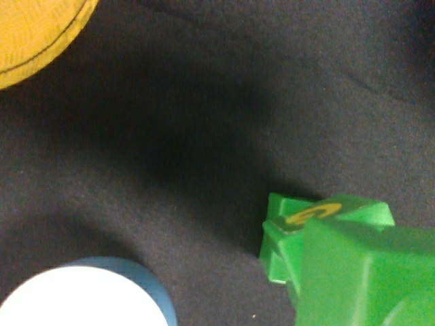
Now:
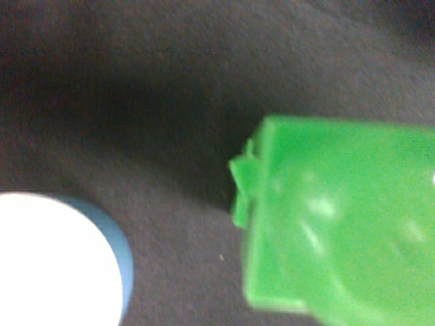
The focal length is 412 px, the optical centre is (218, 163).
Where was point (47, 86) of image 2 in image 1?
[100, 142]
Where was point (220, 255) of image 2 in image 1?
[252, 313]
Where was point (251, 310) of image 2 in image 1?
out of view
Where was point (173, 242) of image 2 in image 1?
[208, 296]
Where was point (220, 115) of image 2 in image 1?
[260, 179]
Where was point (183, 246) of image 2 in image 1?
[217, 300]
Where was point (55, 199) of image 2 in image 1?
[115, 267]
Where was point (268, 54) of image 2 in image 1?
[309, 125]
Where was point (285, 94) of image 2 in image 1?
[323, 163]
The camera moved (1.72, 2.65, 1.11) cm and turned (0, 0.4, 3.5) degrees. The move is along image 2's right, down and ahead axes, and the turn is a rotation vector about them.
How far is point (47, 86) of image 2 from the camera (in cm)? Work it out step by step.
In image 1: (100, 142)
Lens distortion: small
Without the rotation = (100, 142) rotated by (0, -0.4, -3.5) degrees = (96, 149)
Shift in y = 149 − 86 = 63 px
Pixels from centre = 149 − 163 = -14 px
Depth = (focal length × move down − pixels from centre × move ahead) ÷ shift = (412 × 2.65 − (-14) × 1.11) ÷ 63 = (1091.8 − (-15.54)) ÷ 63 = 1107.34 ÷ 63 = 17.6 cm
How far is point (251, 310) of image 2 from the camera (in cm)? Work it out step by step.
In image 1: out of view, so can't triangulate
Estimated depth ≈ 17.7 cm
